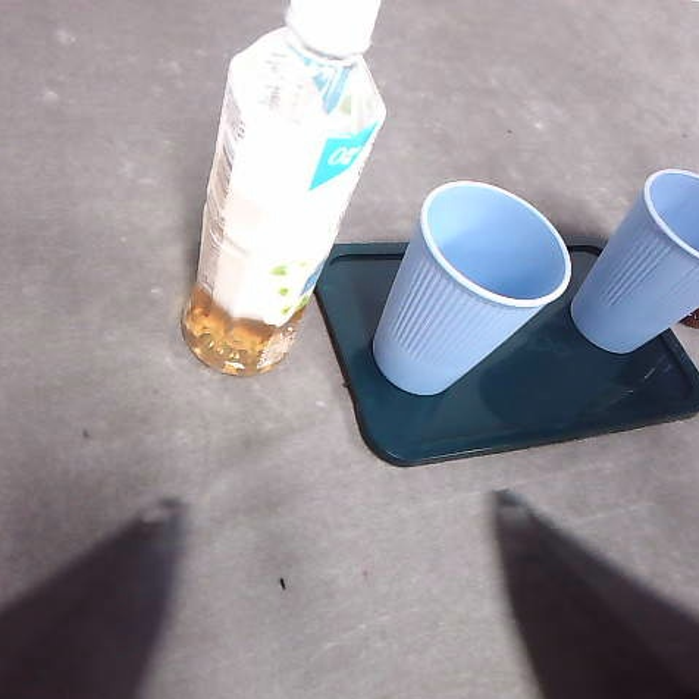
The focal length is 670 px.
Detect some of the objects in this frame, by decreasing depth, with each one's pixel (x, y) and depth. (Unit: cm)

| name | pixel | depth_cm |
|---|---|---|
| light blue cup | [480, 260] | 38.3 |
| clear plastic bottle | [303, 112] | 24.6 |

